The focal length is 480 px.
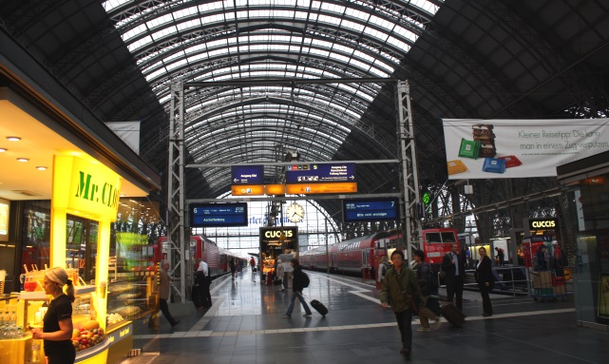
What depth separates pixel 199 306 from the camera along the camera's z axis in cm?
1568

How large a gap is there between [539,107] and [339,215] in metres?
49.9

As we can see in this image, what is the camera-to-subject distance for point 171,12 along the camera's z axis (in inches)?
1034

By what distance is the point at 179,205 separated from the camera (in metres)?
15.6

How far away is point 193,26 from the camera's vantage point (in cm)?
2894

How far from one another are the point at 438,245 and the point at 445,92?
36.8ft

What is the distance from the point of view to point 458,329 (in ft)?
32.2

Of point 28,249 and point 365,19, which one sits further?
point 365,19

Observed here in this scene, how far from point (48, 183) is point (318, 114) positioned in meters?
37.8

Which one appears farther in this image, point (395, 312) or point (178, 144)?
point (178, 144)

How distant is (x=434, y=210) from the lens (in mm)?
45125

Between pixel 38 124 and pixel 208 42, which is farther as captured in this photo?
pixel 208 42

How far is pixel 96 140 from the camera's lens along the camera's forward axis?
6.66m

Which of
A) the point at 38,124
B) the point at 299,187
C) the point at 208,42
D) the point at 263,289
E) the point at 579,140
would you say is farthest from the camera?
the point at 208,42

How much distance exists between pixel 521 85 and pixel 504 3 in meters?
6.05

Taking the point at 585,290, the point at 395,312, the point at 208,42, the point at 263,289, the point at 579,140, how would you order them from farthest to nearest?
the point at 208,42 → the point at 263,289 → the point at 579,140 → the point at 585,290 → the point at 395,312

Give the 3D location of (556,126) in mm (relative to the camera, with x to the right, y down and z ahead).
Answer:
(7560, -1655, 14344)

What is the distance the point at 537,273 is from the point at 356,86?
89.3 ft

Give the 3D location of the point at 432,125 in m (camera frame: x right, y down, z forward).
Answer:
(9.98, -4.36, 37.16)

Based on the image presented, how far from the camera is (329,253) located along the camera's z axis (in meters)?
50.7

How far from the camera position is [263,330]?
1092 centimetres

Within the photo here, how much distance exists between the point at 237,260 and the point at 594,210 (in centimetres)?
6414

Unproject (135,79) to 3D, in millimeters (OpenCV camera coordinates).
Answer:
(-10942, -6639, 30906)
